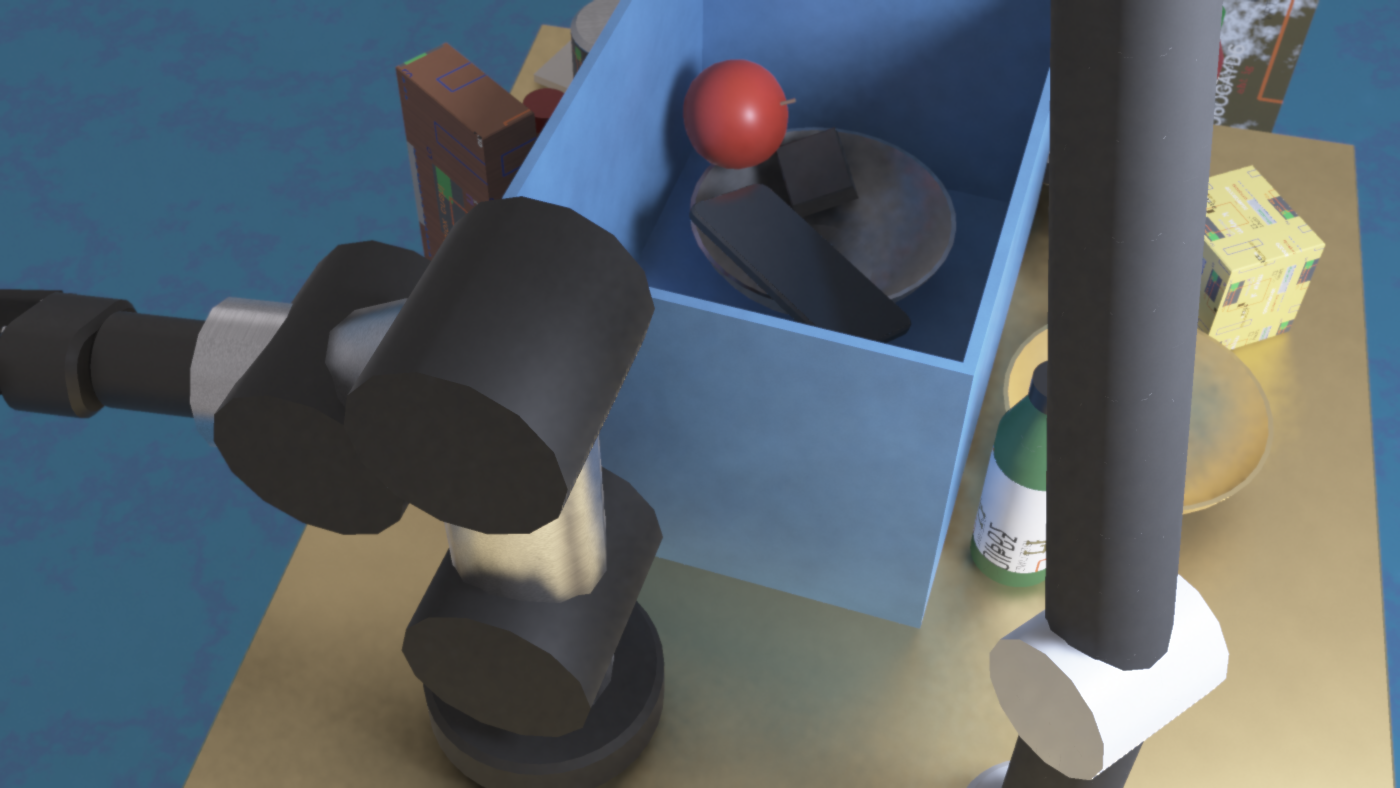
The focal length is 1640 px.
Camera distance of the phone at pixel (797, 265)? Use cm. Leave out the unit.
103.4

camera to the box at pixel (1252, 260) distance pls
Use cm. Leave out the unit.
103.5

i need the depth for the cube at pixel (816, 172)
Use cm. Leave out the unit.
111.3

Of pixel (910, 208) and pixel (471, 27), which one is farther from the camera?
pixel (471, 27)

i need the depth for pixel (1211, 502)
Use cm. Leave out the unit.
95.4

100 centimeters — is pixel (82, 747) closer than that to the camera?
No.

Which of pixel (316, 62) and pixel (1397, 579) is the camera farther from?
pixel (316, 62)

Please compute the straight-line distance between the box at pixel (1252, 260) and the cube at pixel (816, 172). Use cm. Leave out the unit.
28.8

